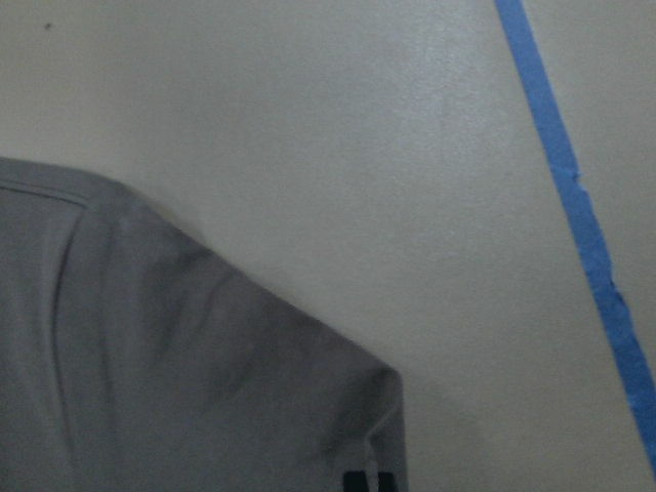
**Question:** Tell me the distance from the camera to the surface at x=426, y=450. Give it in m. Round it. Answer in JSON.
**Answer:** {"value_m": 0.17}

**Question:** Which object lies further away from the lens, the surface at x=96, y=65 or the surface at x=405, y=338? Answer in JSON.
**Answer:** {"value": "surface at x=96, y=65"}

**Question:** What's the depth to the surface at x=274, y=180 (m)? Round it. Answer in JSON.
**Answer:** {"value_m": 0.20}

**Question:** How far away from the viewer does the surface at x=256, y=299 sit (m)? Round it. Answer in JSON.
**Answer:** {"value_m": 0.20}

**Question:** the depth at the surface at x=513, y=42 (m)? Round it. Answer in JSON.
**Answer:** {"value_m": 0.19}

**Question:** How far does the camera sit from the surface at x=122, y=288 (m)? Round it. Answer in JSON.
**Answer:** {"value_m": 0.21}

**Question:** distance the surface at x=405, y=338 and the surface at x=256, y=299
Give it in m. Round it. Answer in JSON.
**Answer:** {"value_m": 0.06}

